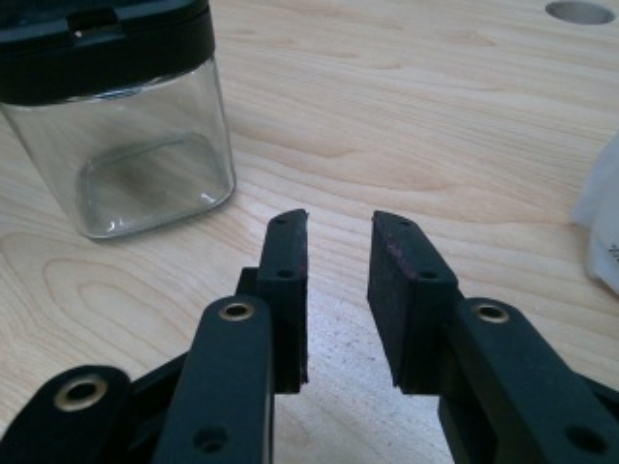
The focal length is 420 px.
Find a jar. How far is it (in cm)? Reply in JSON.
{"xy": [95, 68], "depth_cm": 12.7}
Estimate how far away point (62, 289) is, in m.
0.16
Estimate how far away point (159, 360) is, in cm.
14.1
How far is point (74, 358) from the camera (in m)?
0.14
